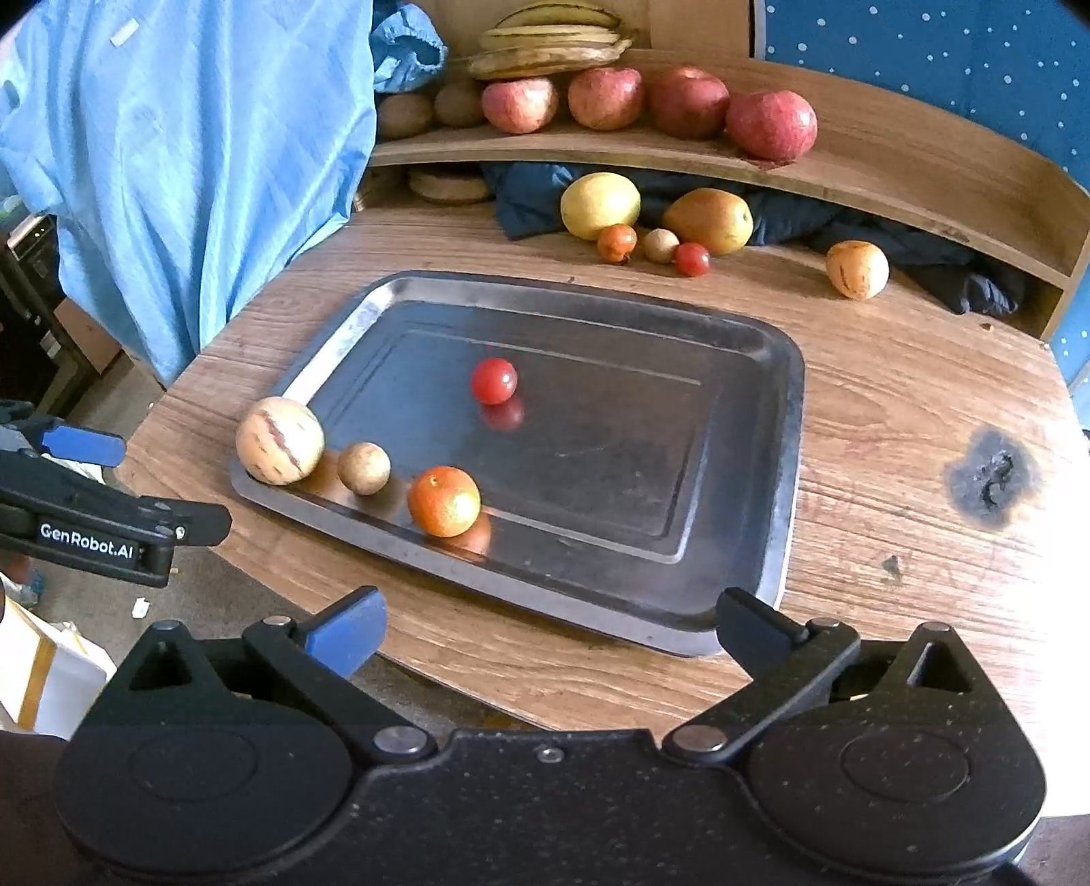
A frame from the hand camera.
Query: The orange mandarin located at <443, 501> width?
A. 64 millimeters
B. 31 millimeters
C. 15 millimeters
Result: B
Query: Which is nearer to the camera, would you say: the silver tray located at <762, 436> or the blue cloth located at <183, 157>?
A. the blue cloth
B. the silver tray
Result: B
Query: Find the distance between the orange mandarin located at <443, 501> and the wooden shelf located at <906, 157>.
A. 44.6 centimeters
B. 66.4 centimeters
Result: A
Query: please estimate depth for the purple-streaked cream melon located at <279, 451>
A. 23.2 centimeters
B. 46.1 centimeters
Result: A
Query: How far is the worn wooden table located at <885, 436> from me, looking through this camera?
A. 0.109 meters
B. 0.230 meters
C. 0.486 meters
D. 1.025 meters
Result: B
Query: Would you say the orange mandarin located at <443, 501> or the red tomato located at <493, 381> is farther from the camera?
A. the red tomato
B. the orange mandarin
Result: A
